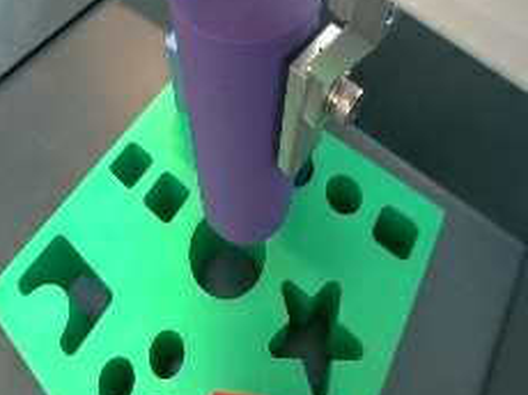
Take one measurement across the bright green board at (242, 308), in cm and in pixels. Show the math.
Actual size: about 24.2 cm
Edges: (37, 234), (389, 362)
Size in the image = sqrt((389 - 37)^2 + (362 - 234)^2) = 375 px
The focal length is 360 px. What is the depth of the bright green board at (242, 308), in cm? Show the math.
Depth = focal length * actual size / size in the image = 360 * 24.2 / 375 = 23.2 cm
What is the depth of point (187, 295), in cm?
23.3
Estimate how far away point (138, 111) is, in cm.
37.7
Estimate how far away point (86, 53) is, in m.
0.421
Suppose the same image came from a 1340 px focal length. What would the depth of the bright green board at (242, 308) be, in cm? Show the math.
Depth = focal length * actual size / size in the image = 1340 * 24.2 / 375 = 86.5 cm
